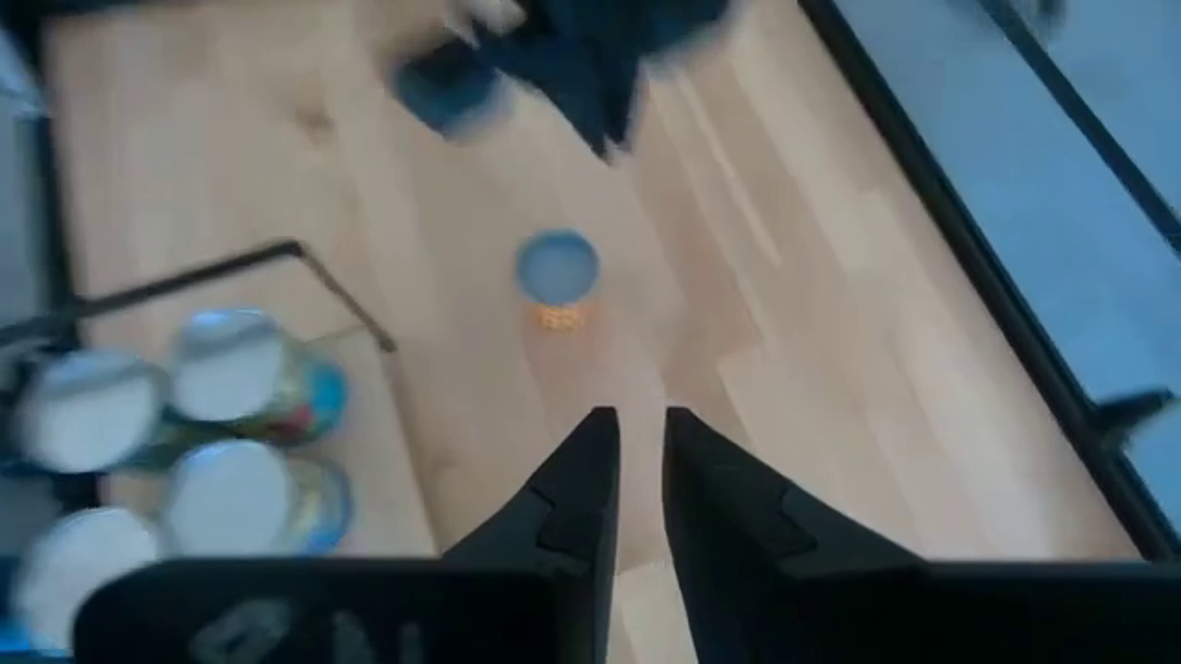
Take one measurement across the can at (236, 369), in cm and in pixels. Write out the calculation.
Actual size ≈ 11.1 cm
Opposite edges: (172, 345), (343, 409)
Size in the image = √((343 − 172)² + (409 − 345)²) = 183 px
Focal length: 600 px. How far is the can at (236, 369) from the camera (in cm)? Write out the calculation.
Distance = focal length × actual size / size in the image = 600 × 11.1 / 183 = 36.4 cm
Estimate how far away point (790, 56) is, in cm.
58.2
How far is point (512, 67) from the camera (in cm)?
24.8
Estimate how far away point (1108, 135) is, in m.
1.60
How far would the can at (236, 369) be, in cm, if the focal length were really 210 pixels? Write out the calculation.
Distance = focal length × actual size / size in the image = 210 × 11.1 / 183 = 12.7 cm
